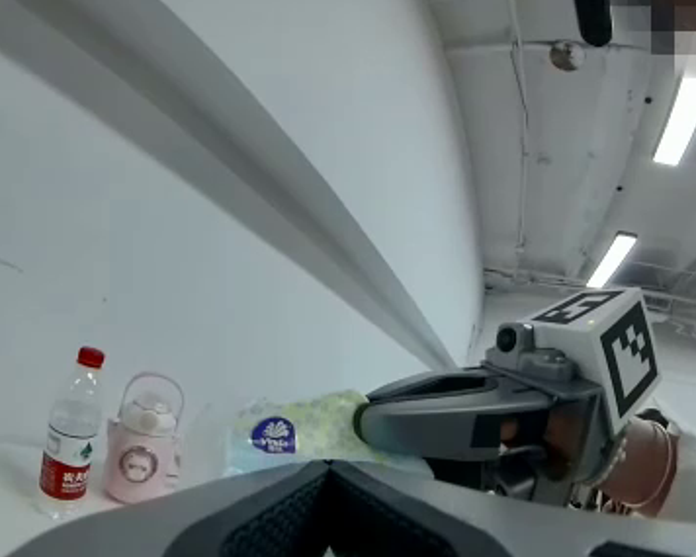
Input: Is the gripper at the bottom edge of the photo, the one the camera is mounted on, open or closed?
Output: Its dark fingers look closed or nearly closed, as they come together at the bottom of the view.
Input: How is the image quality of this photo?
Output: The photo is somewhat soft and low in detail, with strong wide-angle distortion.
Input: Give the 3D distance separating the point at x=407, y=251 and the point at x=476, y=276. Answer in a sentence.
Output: The point at x=407, y=251 and the point at x=476, y=276 sit about 263.1 centimetres from each other.
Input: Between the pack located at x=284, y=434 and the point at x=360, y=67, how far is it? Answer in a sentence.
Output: The segment joining the point at x=360, y=67 and the pack located at x=284, y=434 has a length of 100.0 centimetres.
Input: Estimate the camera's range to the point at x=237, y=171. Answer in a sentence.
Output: As far as I can tell, the point at x=237, y=171 is 66.8 centimetres from the camera.
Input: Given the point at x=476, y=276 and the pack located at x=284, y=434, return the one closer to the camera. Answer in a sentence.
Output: Depth-wise, of the point at x=476, y=276 and the pack located at x=284, y=434, the nearer is the pack located at x=284, y=434.
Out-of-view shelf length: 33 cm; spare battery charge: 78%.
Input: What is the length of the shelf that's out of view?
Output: The shelf is 33 cm long.
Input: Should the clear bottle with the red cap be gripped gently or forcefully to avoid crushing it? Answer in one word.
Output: Gently
